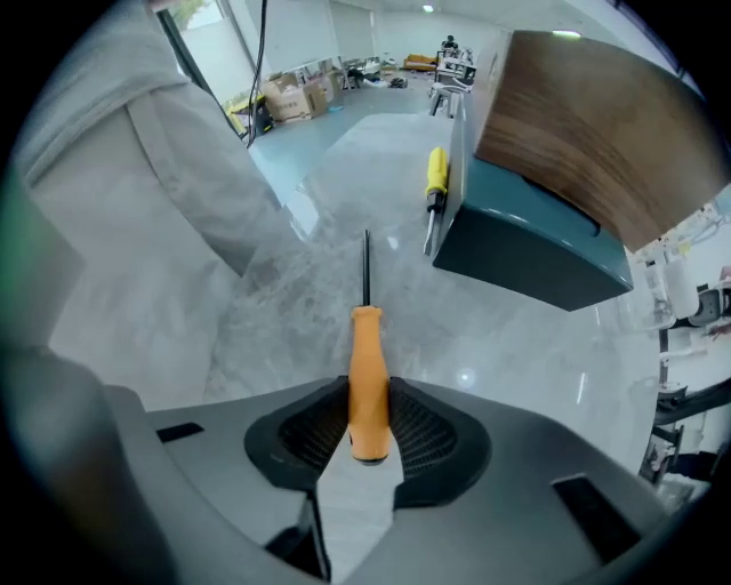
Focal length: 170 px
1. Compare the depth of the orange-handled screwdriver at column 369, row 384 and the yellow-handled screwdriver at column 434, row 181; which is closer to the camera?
the orange-handled screwdriver
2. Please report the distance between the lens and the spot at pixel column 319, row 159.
7.6 inches
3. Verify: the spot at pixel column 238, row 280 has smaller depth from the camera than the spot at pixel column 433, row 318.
no
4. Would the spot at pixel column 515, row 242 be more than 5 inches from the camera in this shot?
no
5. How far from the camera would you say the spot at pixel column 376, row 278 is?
5.4 inches
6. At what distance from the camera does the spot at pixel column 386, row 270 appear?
5.5 inches
